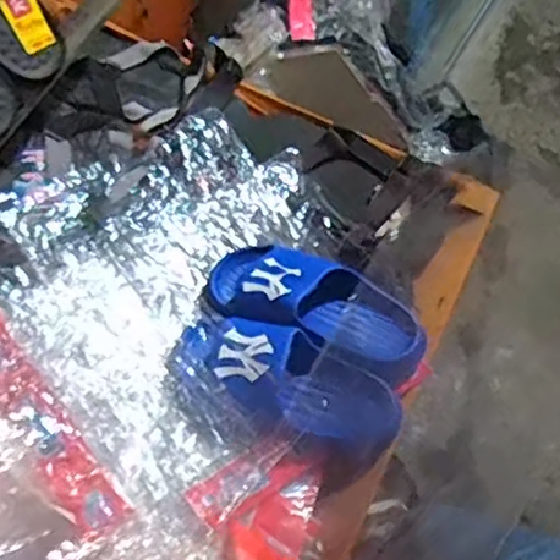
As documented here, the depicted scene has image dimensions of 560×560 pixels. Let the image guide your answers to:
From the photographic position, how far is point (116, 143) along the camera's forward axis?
2.753 ft

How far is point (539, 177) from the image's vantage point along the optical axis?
69.38 inches

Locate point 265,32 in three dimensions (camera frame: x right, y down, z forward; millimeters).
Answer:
(-22, -408, 1203)

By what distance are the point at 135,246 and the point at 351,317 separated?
0.240m

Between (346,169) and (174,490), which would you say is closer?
(174,490)

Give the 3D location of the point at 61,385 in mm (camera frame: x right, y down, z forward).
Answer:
(-196, 96, 655)

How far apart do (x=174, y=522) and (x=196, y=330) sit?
0.569ft

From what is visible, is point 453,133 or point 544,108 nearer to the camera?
point 453,133

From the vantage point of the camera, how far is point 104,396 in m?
0.663

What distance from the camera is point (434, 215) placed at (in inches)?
31.58

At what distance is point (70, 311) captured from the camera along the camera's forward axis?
2.301 ft

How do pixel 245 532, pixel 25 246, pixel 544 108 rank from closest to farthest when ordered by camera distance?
pixel 245 532 → pixel 25 246 → pixel 544 108

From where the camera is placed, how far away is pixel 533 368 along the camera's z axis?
1.543m

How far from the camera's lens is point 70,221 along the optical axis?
0.761m

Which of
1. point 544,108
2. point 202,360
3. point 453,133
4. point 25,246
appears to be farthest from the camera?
point 544,108

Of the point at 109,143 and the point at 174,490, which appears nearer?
the point at 174,490

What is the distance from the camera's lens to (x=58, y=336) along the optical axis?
68.3 cm

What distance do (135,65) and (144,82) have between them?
1.05 inches

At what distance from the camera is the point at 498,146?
71.46 inches

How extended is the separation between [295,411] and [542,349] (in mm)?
1083

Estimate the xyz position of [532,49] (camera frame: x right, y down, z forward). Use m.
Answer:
(0.701, -0.639, 1.979)

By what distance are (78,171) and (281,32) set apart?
54.4 cm

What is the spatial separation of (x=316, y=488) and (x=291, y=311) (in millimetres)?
168
